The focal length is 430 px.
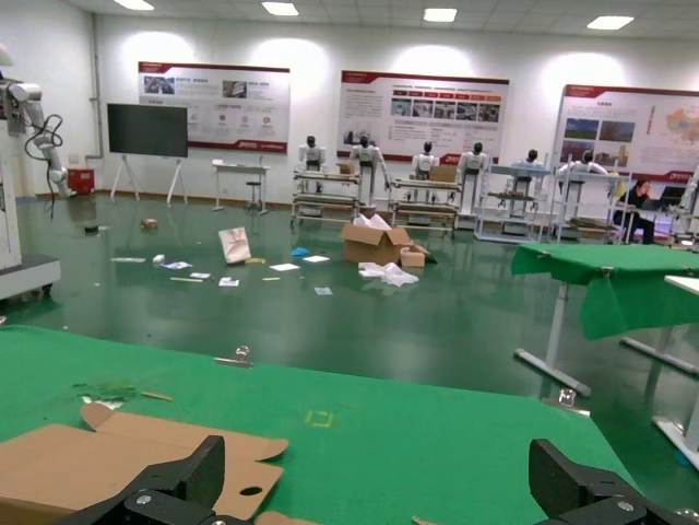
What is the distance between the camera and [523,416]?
0.70 m

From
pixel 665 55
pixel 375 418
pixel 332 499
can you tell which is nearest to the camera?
pixel 332 499

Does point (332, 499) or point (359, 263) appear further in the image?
point (359, 263)

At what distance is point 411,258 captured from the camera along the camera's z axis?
4.59 meters

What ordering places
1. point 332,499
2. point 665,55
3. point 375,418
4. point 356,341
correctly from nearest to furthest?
point 332,499 → point 375,418 → point 356,341 → point 665,55

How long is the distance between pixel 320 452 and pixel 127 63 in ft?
26.90

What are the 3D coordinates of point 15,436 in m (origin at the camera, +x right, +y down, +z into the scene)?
(-0.450, 0.230, 0.567)

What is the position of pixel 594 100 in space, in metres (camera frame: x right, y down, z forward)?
(3.542, -2.408, 6.179)

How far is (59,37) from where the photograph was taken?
259.11 inches

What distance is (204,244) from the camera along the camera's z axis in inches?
192.94

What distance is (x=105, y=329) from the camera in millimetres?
2698

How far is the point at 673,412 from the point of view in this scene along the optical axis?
2.08m

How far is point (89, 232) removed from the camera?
506.3 centimetres

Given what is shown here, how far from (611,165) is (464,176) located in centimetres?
233.0

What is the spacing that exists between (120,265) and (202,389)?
12.468 ft

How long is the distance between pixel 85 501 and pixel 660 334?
142.93 inches

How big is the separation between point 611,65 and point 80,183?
8610 mm

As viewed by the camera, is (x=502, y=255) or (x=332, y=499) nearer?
(x=332, y=499)

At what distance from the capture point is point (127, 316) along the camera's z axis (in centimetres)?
292.3

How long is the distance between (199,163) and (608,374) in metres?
6.84

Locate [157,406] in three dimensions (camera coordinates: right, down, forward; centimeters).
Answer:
(-30.1, 21.9, 66.0)

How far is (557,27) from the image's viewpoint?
6.03 m

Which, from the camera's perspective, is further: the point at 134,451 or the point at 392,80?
the point at 392,80
